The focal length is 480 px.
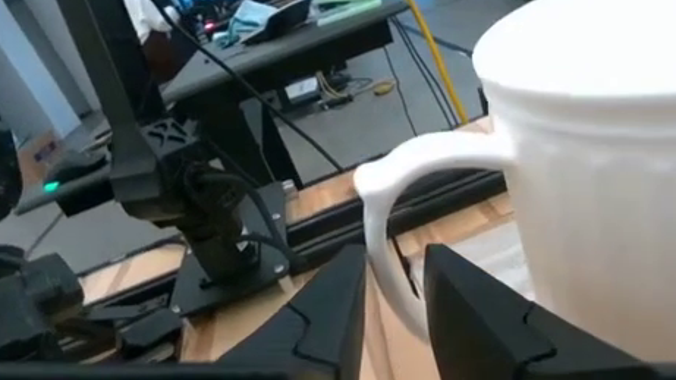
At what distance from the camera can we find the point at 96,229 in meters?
3.01

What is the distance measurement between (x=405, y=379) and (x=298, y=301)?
0.938ft

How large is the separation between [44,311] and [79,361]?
313 mm

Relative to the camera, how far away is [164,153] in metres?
0.40

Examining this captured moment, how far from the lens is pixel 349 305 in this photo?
0.247ft

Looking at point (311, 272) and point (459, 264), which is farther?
point (311, 272)

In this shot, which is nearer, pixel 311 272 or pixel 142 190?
pixel 142 190

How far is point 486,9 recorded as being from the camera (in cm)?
402.0

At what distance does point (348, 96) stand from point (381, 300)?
318.4 centimetres

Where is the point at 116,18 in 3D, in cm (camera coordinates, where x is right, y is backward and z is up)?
(-18.0, -38.8, 14.0)

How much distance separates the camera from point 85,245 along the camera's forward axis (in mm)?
2834

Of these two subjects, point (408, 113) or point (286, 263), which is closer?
point (286, 263)

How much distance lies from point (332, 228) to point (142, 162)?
207 millimetres

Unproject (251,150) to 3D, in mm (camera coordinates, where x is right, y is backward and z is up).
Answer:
(-155, -864, 72)

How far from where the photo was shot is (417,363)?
34.0cm

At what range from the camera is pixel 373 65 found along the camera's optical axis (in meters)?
3.94

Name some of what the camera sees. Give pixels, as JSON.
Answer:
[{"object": "white mug", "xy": [653, 134]}]

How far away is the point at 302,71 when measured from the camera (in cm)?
81.9
